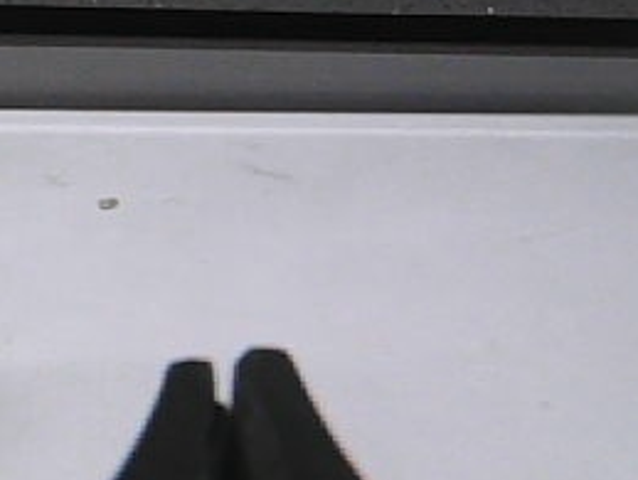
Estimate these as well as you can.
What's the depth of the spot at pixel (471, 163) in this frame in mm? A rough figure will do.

566

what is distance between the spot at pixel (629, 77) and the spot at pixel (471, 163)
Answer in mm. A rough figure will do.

111

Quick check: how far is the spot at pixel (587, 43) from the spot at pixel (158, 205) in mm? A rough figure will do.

244

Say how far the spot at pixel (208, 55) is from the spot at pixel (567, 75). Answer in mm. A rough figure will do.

181

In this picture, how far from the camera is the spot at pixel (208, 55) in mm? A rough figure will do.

585

